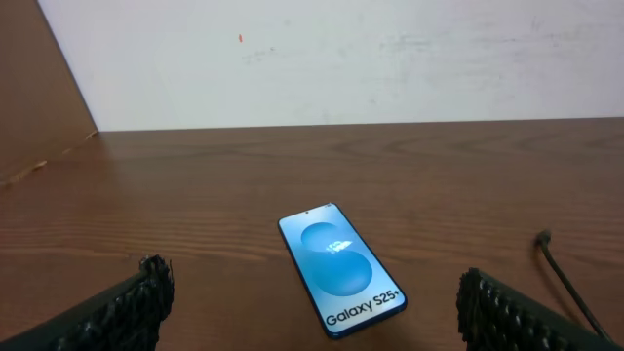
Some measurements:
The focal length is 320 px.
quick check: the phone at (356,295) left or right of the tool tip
right
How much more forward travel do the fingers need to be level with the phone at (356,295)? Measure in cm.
13.2
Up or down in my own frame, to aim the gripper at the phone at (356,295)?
down
